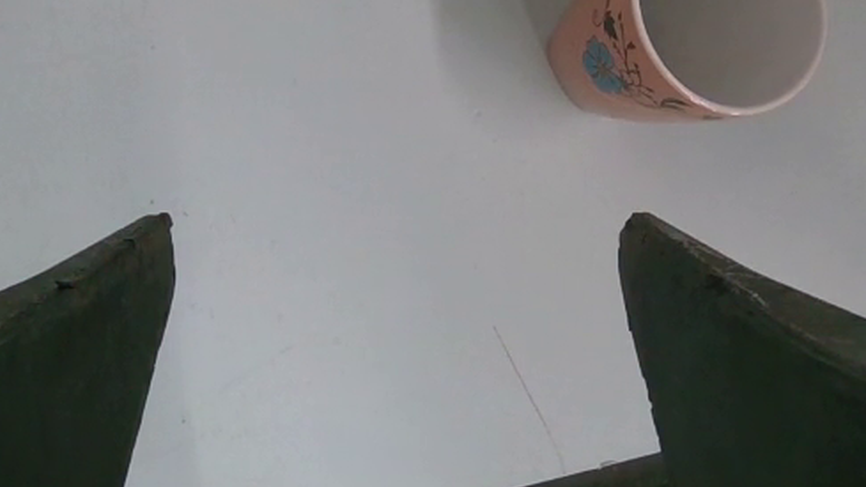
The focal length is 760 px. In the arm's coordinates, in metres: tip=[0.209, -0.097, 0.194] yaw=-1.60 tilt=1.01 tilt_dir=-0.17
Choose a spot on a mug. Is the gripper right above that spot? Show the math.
Mug: pixel (688, 38)
Going straight down, the gripper lands at: (306, 231)
Offset right in the picture ≈ 0.161 m
Offset up in the picture ≈ 0.083 m
Picture right, in the arm's axes = (cos(yaw), sin(yaw)) = (cos(-1.60), sin(-1.60)) = (-0.029, -1.000)
Picture up, in the arm's axes = (-sin(yaw), cos(yaw)) = (1.000, -0.029)
Move = offset right · picture right + offset up · picture up = 0.161 · (-0.029, -1.000) + 0.083 · (1.000, -0.029) = (0.078, -0.163) m
New position = tip + move = (0.209, -0.097) + (0.078, -0.163) = (0.287, -0.260) m
Distance to move = √(0.078² + (-0.163)²) = 0.181 m
Lined up (within 0.02 m)? 0.181 ≥ 0.02, so no
